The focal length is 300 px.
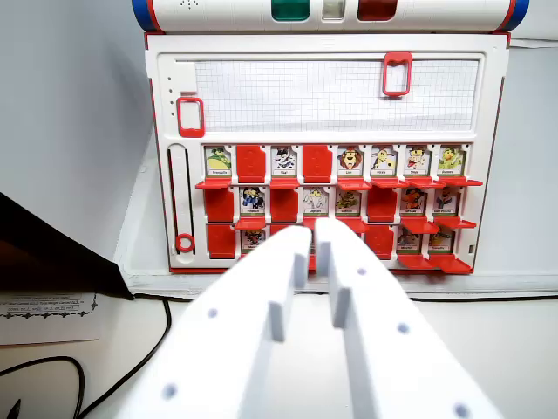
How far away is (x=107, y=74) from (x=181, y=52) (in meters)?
0.118

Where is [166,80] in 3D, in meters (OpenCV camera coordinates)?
(-0.100, -0.104, 0.268)

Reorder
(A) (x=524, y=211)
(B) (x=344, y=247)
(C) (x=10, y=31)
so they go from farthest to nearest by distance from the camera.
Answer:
1. (A) (x=524, y=211)
2. (C) (x=10, y=31)
3. (B) (x=344, y=247)

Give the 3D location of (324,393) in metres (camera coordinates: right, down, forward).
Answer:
(0.038, 0.168, 0.260)

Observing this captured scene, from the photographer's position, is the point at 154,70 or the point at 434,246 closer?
the point at 154,70

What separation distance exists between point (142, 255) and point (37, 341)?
0.120 metres

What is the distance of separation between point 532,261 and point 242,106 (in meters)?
0.352

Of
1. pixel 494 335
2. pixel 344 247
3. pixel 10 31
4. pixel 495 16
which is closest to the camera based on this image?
pixel 344 247

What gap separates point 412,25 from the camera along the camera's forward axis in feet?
0.817

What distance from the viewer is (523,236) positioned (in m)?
0.347

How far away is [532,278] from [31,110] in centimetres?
48.6

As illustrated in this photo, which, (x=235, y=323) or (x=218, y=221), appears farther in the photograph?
(x=218, y=221)

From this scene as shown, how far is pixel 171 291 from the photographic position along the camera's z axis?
1.025ft

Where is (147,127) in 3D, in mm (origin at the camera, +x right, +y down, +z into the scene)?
(-185, -99, 424)

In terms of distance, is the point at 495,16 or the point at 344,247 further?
the point at 495,16

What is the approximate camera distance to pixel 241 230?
0.306 m

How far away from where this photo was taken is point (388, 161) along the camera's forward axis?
293 mm

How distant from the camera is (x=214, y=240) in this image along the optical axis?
12.04 inches

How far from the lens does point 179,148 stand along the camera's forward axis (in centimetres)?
28.4

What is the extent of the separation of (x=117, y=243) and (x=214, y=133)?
173 mm

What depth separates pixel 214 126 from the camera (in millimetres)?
282

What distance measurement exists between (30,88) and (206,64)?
13.1cm

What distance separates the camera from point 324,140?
281 millimetres
